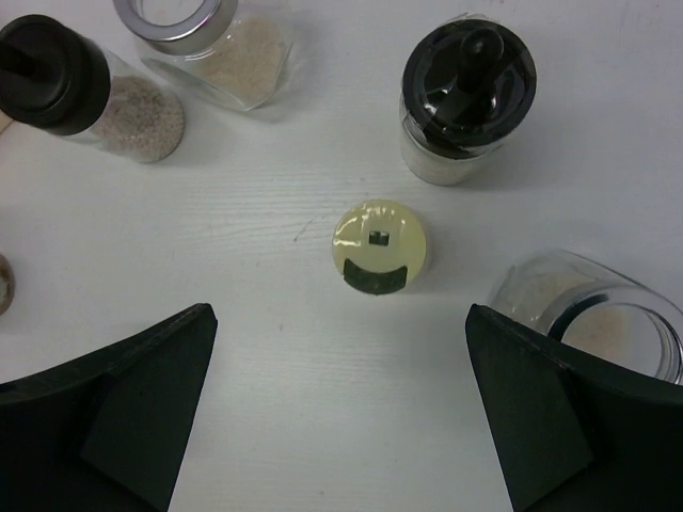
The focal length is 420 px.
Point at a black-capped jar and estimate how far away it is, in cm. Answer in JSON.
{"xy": [467, 96], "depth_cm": 19.2}
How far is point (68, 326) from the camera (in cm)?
35.0
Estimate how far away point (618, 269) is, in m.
0.285
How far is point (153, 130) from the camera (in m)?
0.300
